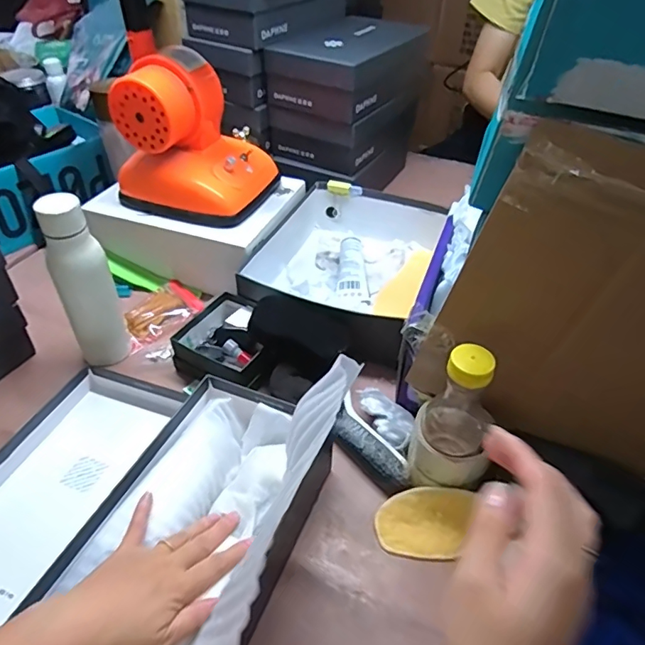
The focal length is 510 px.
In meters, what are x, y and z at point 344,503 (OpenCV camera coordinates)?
(0.024, 0.200, 0.560)

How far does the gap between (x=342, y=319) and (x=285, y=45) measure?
1.732ft

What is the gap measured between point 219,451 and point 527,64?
44.7 cm

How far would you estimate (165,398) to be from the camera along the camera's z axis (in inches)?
25.18

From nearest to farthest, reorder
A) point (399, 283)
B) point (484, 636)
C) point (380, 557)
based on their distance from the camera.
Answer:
point (484, 636) → point (380, 557) → point (399, 283)

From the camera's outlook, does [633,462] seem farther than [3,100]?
No

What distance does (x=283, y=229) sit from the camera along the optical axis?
81.5 cm

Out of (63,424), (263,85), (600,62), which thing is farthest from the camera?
(263,85)

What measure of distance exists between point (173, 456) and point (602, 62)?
48.2cm

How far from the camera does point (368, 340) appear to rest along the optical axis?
68.4 cm

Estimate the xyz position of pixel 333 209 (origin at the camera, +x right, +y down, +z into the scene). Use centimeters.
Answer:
(2.0, -20.8, 93.7)

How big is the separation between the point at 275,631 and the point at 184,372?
34.9 centimetres

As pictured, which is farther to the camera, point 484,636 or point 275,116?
point 275,116

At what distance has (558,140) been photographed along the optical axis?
0.34m

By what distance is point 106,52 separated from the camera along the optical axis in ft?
3.40

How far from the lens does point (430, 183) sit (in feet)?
3.64

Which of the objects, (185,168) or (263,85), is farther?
(263,85)

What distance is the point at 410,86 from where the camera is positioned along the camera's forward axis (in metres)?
1.01

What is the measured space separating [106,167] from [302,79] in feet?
1.30

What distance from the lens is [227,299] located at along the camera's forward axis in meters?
0.74

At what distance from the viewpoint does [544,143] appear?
1.126 ft

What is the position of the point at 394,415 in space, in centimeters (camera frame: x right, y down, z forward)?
(8.3, 10.8, 58.5)

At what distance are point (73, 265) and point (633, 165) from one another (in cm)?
56.7
